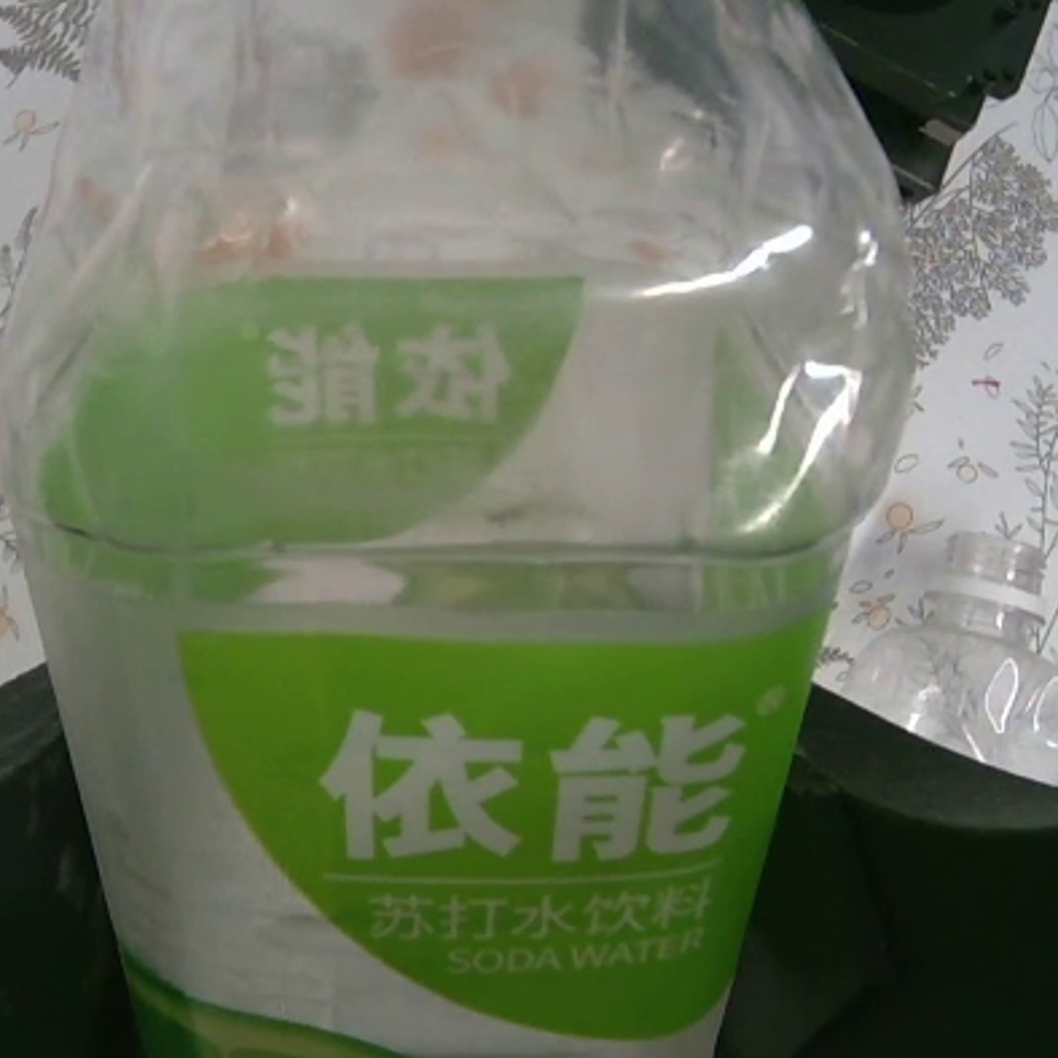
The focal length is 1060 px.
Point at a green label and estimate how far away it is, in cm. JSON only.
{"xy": [527, 823], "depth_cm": 6.9}
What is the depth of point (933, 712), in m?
0.333
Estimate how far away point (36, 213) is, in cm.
39.7
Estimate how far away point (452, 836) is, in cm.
7.0
